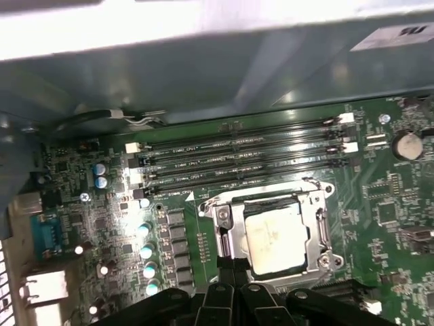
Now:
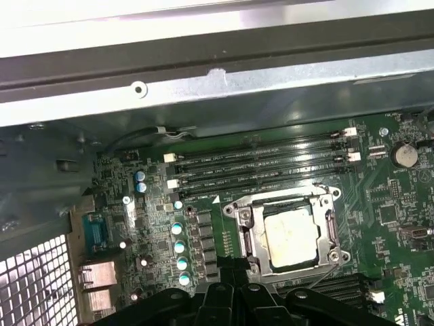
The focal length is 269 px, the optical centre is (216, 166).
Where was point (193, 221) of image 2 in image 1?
[163, 221]
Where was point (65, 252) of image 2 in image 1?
[2, 262]
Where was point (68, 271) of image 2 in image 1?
[6, 284]
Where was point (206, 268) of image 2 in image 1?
[178, 275]
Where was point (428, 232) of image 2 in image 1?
[432, 234]
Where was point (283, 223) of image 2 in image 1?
[266, 224]
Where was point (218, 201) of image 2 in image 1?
[192, 198]
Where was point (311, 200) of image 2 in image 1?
[300, 197]
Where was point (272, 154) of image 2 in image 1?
[255, 144]
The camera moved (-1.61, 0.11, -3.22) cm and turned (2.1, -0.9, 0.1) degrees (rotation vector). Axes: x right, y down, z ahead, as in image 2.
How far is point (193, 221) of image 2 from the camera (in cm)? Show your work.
Match in image 1: (163, 221)
Lens distortion: small
With the camera's turn undone = (163, 221) rotated by (-2.1, 0.9, -0.1) degrees = (167, 231)
Shift in x = 167 − 193 = -26 px
Pixels from centre = 167 − 216 = -49 px
Depth = (focal length × move right − pixels from centre × move ahead) ÷ shift = (269 × (-1.61) − (-49) × (-3.22)) ÷ (-26) = (-433.09 − 157.78) ÷ (-26) = -590.87 ÷ (-26) = 22.7 cm
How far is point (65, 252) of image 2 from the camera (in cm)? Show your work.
Match in image 1: (2, 262)
Lens distortion: small
With the camera's turn undone = (2, 262) rotated by (-2.1, 0.9, -0.1) degrees = (6, 272)
Shift in x = 6 − 65 = -59 px
Pixels from centre = 6 − 216 = -210 px
Depth = (focal length × move right − pixels from centre × move ahead) ÷ shift = (269 × (-1.61) − (-210) × (-3.22)) ÷ (-59) = (-433.09 − 676.2) ÷ (-59) = -1109.29 ÷ (-59) = 18.8 cm
